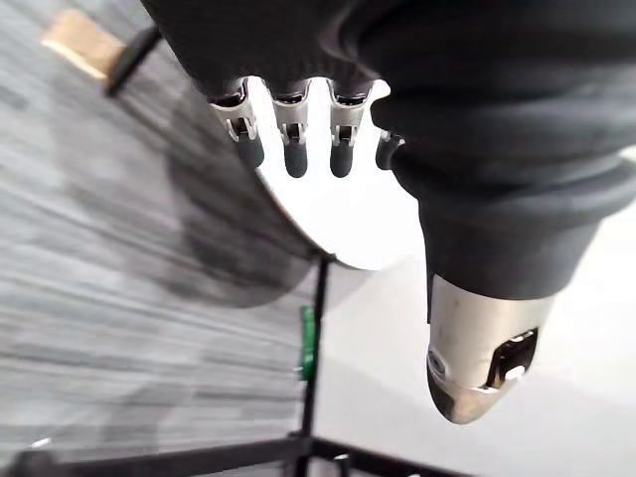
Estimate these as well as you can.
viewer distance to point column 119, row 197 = 60.3 cm
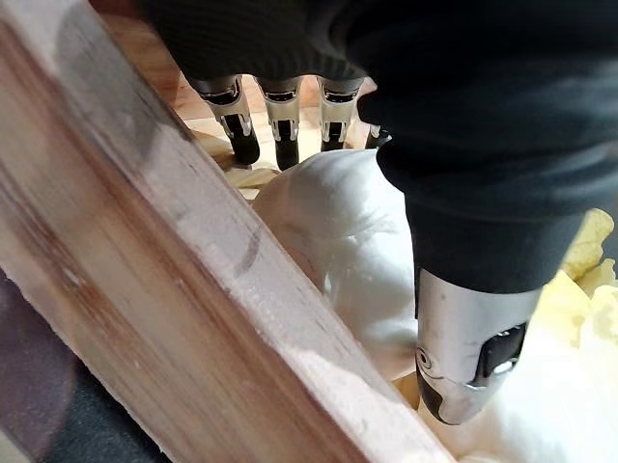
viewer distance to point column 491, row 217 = 5.2 cm
